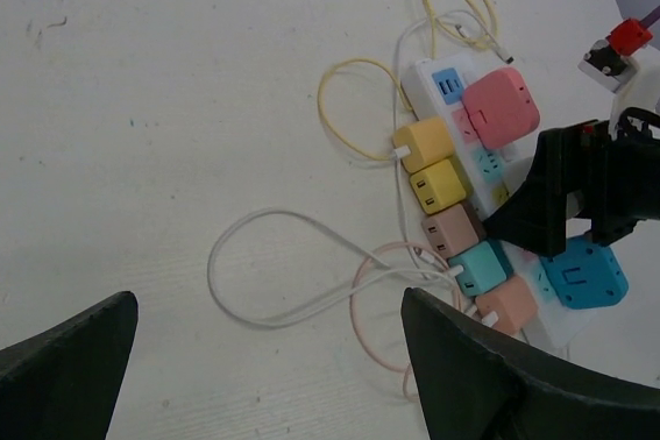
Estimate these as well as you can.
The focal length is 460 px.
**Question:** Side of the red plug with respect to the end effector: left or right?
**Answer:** right

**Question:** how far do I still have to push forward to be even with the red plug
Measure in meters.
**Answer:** 0.231 m

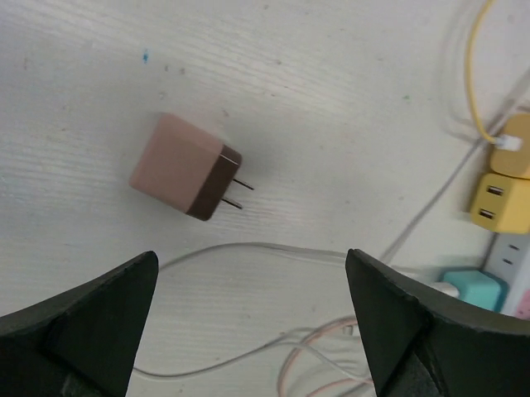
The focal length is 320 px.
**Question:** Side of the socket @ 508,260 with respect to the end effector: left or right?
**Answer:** right

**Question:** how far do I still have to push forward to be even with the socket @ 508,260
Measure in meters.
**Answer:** 0.055 m

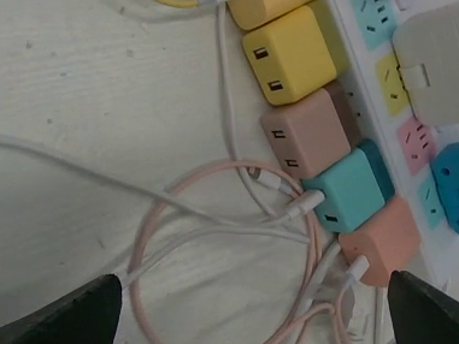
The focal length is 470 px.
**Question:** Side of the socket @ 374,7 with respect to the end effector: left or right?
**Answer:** right

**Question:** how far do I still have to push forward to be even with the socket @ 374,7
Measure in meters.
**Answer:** 0.179 m

